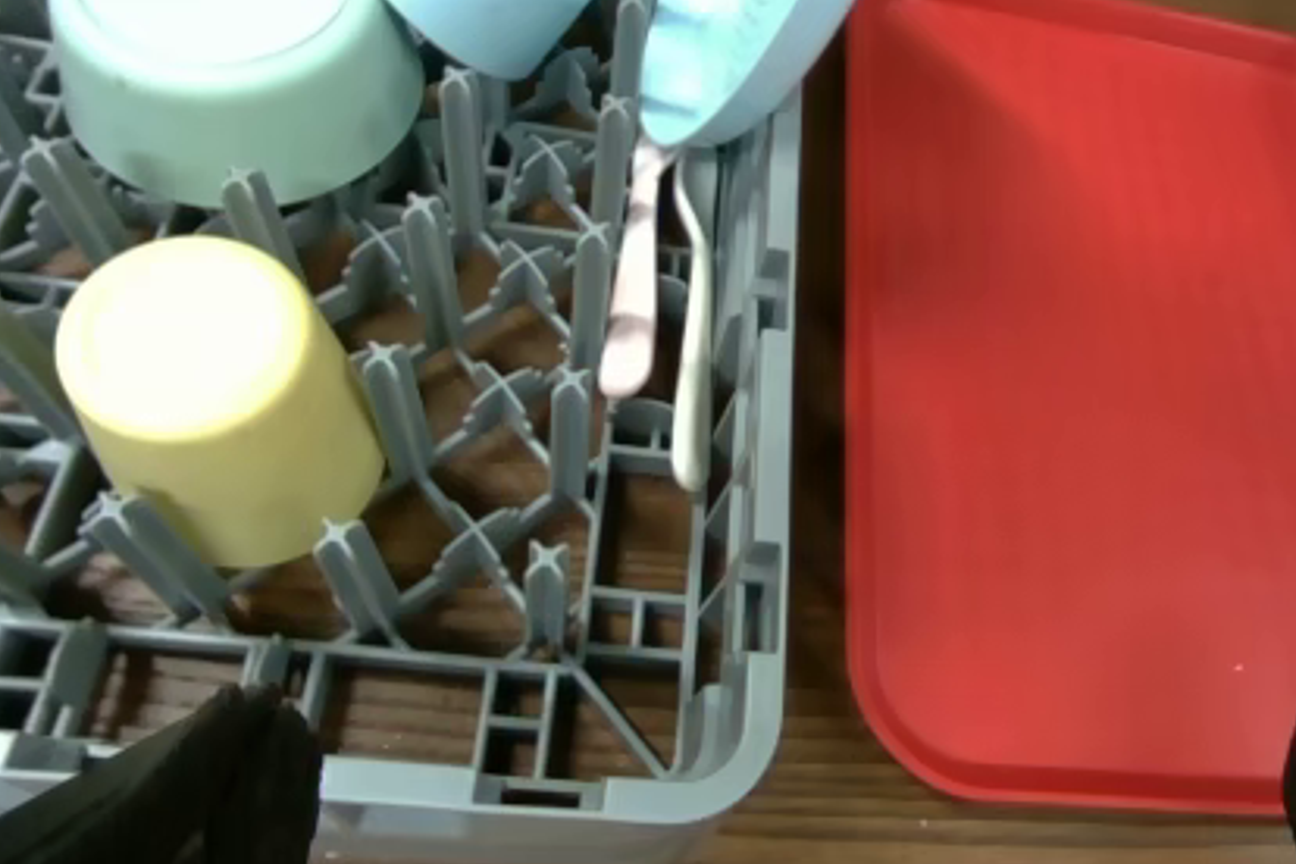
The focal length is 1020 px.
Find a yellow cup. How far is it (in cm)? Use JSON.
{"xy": [208, 377], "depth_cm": 24.0}
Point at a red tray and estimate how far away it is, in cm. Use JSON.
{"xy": [1181, 521], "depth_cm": 41.8}
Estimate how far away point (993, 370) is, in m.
0.433
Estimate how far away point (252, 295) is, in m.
0.250
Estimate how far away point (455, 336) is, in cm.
36.6
